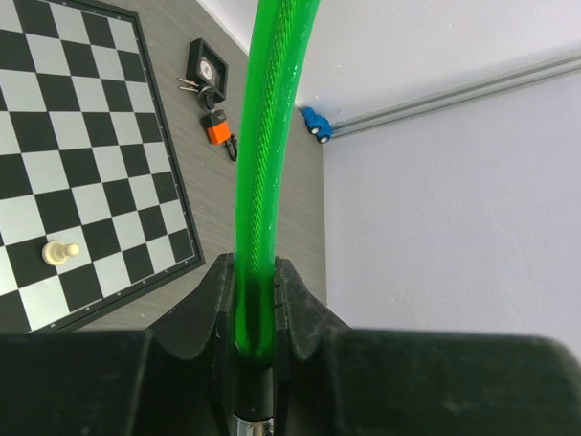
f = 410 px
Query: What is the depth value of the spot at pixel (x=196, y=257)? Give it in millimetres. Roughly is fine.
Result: 505 millimetres
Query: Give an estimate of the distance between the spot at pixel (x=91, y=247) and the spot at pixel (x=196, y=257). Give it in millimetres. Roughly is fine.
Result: 151 millimetres
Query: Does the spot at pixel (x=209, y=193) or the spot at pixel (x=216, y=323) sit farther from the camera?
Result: the spot at pixel (x=209, y=193)
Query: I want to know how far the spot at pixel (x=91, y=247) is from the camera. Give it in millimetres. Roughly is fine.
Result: 372 millimetres
